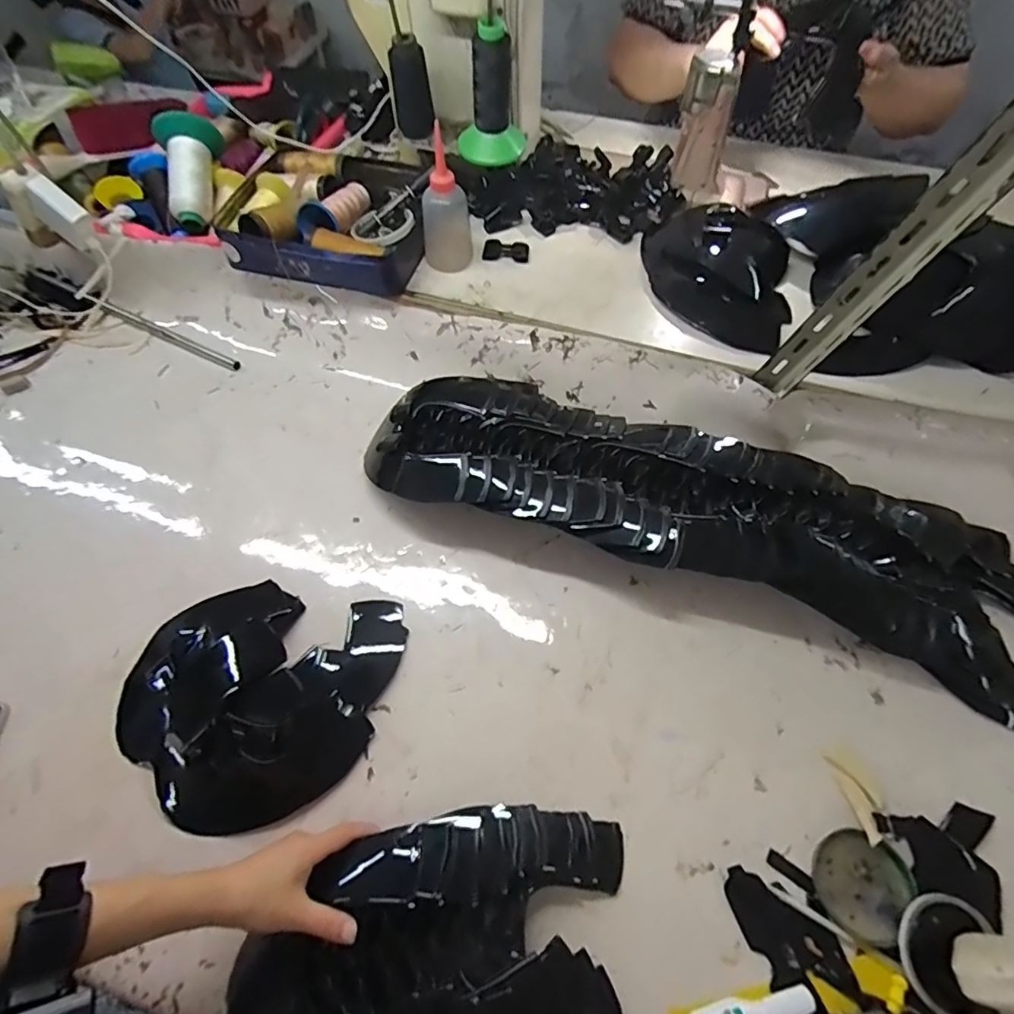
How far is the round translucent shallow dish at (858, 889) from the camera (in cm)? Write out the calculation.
Opposite edges: (863, 831), (863, 944)
True size ≈ 9.6 cm
Apparent size = 944 - 831 = 113 px
Focal length ≈ 550 px
Depth = focal length × true size / apparent size = 550 × 9.6 / 113 = 46.7 cm
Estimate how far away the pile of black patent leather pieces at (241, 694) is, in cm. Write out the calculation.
Opposite edges: (123, 683), (391, 683)
True size ≈ 25.9 cm
Apparent size = 391 - 123 = 268 px
Depth = focal length × true size / apparent size = 550 × 25.9 / 268 = 53.2 cm
